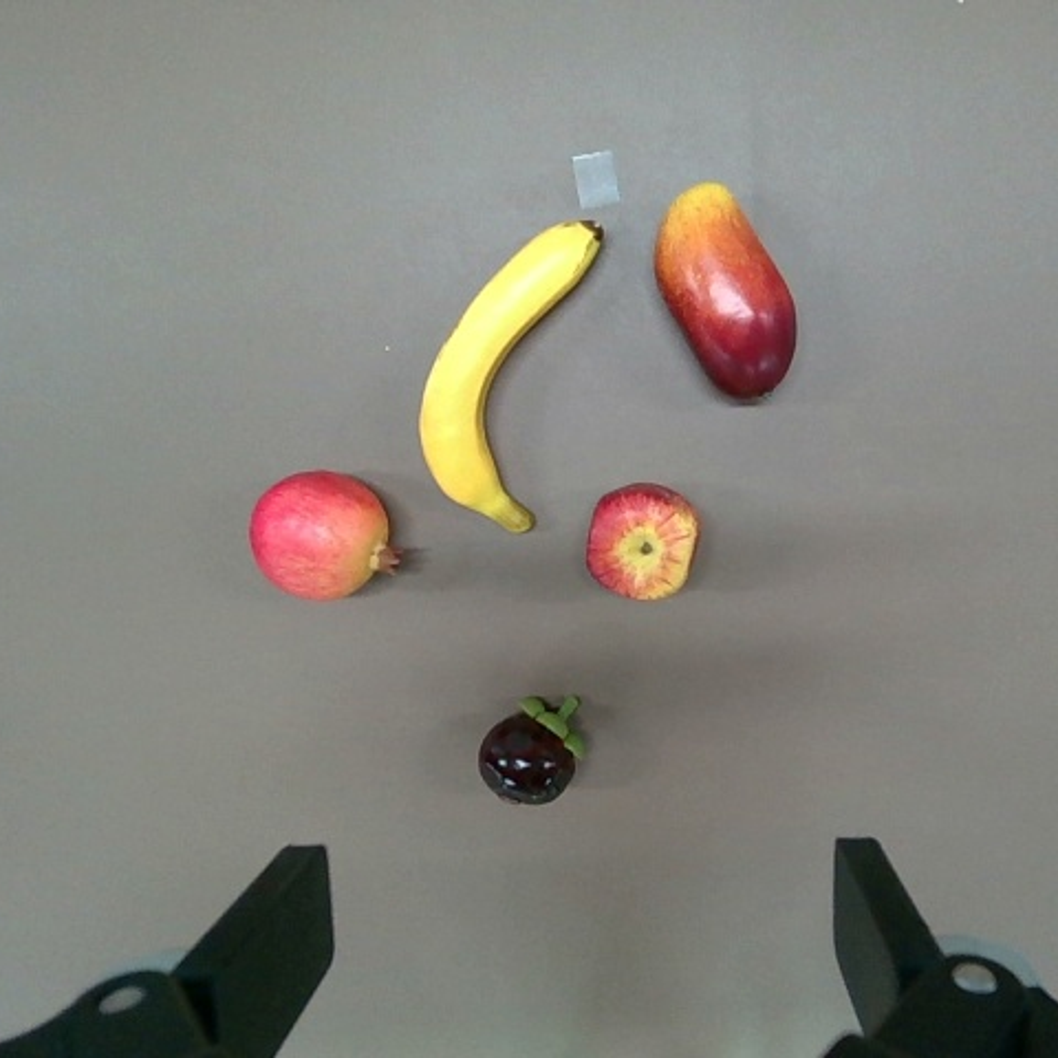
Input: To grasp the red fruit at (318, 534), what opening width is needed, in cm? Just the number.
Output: 7.7
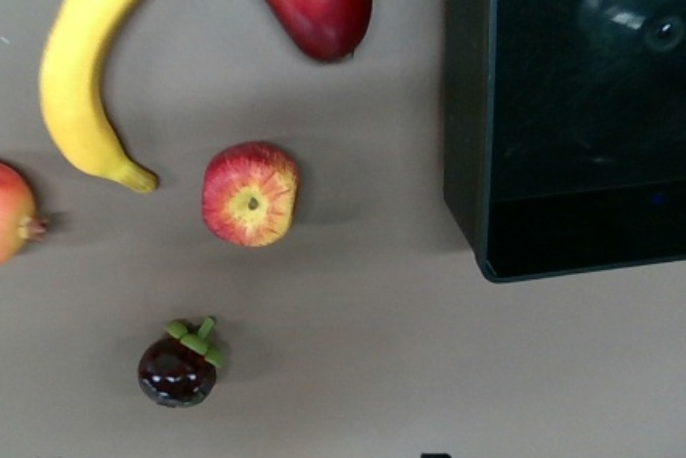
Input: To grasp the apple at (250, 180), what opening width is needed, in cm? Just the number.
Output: 6.0
